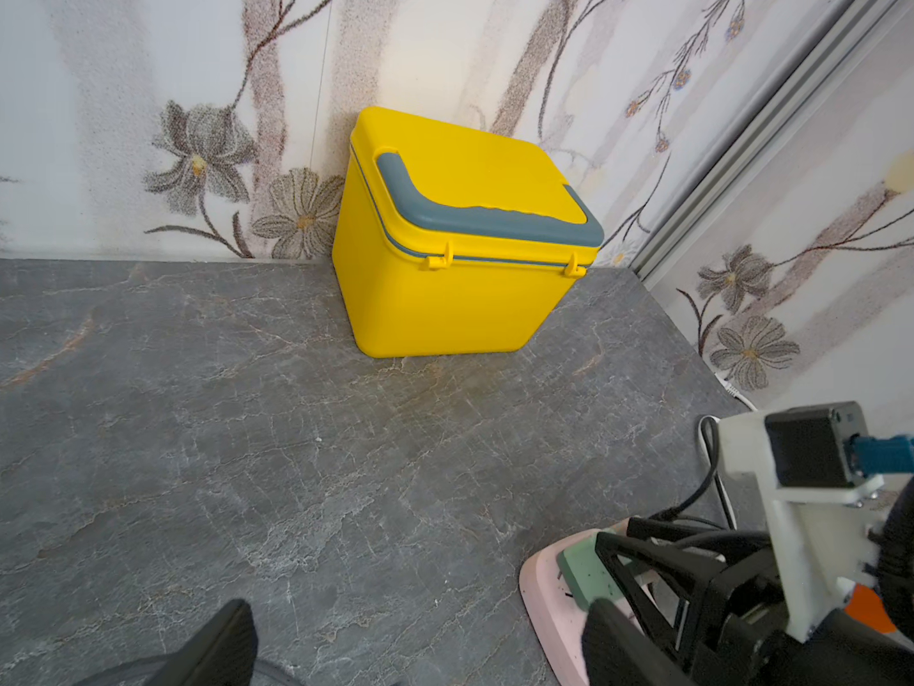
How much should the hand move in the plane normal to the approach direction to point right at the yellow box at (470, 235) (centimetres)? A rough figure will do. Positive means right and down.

(4, -3)

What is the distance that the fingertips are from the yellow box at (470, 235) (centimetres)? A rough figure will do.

28

